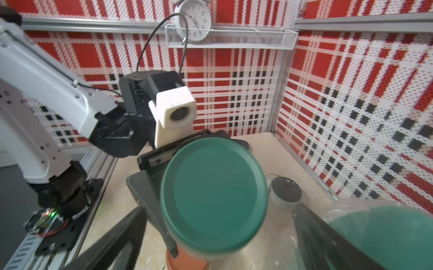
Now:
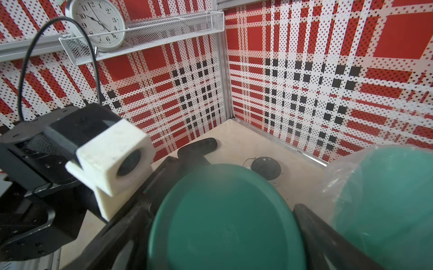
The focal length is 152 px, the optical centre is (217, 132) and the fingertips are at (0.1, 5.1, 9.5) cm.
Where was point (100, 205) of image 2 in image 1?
[156, 134]
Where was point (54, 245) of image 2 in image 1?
[125, 152]
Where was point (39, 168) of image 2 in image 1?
[137, 100]
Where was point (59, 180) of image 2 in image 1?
[143, 112]
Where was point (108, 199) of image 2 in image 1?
[161, 130]
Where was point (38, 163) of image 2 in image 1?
[139, 97]
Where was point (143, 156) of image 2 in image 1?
[189, 114]
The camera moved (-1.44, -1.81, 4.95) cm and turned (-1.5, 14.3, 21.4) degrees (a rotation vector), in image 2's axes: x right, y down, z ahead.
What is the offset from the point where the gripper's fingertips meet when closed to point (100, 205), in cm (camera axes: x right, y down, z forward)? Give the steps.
Same point in image 1: (156, 134)
Lens distortion: small, but non-square pixels can throw off triangulation
Depth by eye ≈ 10.5 cm
Right of the camera ≈ -8.1 cm
Down from the camera ≈ 4.7 cm
From the fingertips = (right, down, depth) − fingertips = (-8.1, 4.7, 10.5) − (0.1, 5.1, 9.5) = (-8.2, -0.4, 1.0) cm
Would the fingertips close on that exact spot? no
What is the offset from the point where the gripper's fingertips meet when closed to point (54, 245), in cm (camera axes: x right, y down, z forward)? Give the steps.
Same point in image 1: (125, 152)
Lens distortion: small, but non-square pixels can throw off triangulation
Depth by eye ≈ 16.3 cm
Right of the camera ≈ -17.6 cm
Down from the camera ≈ 11.3 cm
From the fingertips = (right, down, depth) − fingertips = (-17.6, 11.3, 16.3) − (0.1, 5.1, 9.5) = (-17.7, 6.2, 6.8) cm
Would the fingertips close on that exact spot? no
